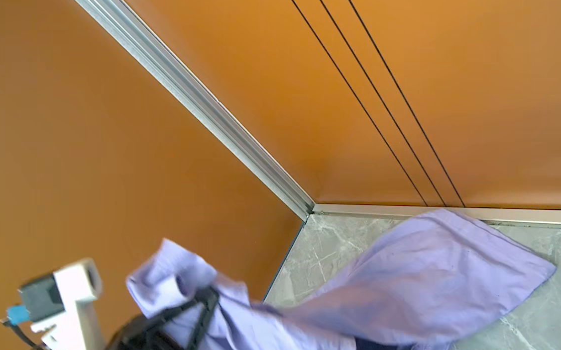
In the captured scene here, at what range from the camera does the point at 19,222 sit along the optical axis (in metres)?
0.562

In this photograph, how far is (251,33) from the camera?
514 millimetres

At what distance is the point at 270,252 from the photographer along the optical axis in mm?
820

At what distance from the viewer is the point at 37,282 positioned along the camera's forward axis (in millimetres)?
289

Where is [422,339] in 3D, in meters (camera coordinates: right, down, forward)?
(0.187, 0.203, 0.405)

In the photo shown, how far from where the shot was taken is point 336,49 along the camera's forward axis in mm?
448

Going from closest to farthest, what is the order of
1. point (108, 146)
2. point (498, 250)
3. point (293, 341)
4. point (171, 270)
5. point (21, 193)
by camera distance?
point (293, 341) < point (171, 270) < point (498, 250) < point (21, 193) < point (108, 146)

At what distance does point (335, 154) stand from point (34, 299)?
48.1cm

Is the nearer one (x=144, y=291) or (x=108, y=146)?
(x=144, y=291)

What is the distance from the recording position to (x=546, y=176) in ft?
1.324

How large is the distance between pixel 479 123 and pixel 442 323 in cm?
25.9

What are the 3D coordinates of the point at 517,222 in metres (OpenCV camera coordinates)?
(0.350, 0.066, 0.444)

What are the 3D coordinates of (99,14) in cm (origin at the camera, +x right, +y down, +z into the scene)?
(-29.4, -25.0, 62.6)

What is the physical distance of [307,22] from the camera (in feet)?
1.453

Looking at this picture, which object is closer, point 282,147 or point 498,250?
point 498,250

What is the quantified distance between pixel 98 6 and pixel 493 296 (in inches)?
29.17

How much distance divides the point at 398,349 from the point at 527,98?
1.111 ft

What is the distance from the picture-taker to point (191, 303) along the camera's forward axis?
32.1 cm

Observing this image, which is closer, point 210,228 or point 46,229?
point 46,229

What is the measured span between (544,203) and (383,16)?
34.7cm

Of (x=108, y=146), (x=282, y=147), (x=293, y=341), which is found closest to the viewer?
(x=293, y=341)

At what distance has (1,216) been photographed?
1.809 feet

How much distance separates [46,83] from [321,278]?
1.808 feet
